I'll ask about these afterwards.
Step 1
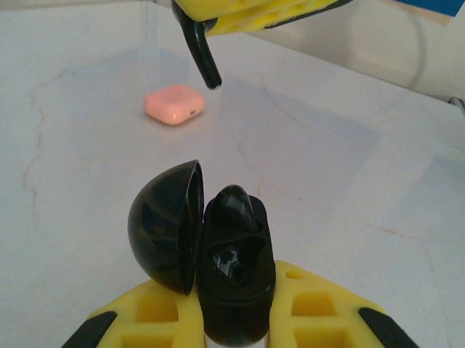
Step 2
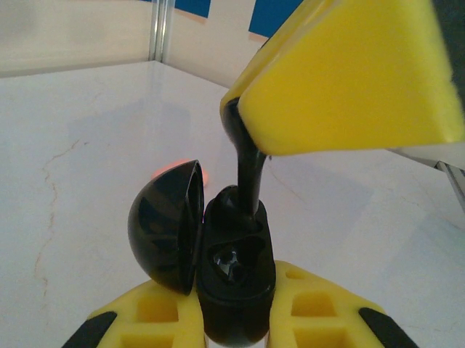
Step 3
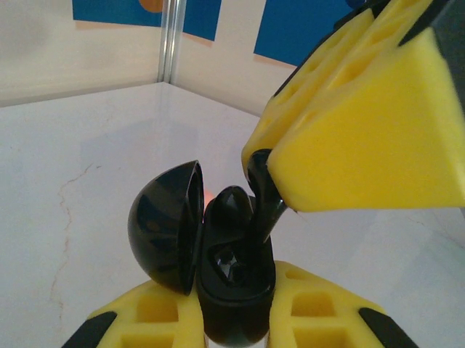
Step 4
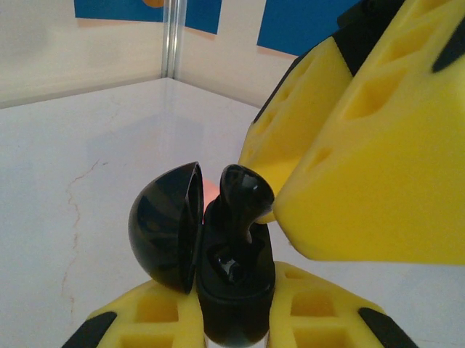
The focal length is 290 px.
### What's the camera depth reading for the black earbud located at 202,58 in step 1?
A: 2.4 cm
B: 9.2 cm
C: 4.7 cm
B

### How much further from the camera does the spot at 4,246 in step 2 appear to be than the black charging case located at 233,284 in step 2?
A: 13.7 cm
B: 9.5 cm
A

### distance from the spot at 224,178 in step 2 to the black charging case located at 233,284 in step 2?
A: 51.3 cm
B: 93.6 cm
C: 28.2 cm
C

